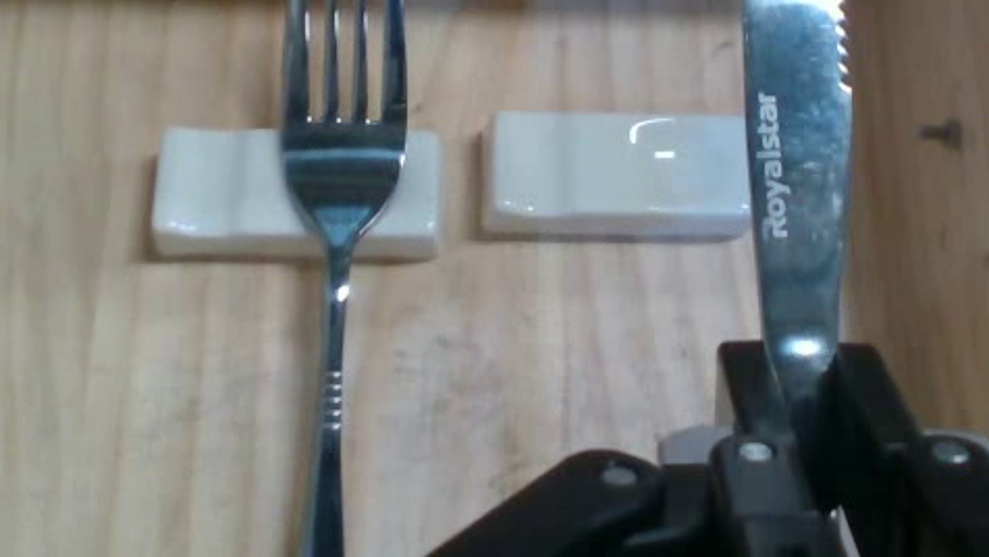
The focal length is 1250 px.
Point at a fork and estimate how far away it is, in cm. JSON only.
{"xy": [341, 229], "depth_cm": 32.8}
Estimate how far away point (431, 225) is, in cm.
33.4
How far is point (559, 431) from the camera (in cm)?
33.4
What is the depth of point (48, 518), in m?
0.313
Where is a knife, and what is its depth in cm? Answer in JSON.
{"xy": [796, 127], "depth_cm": 18.1}
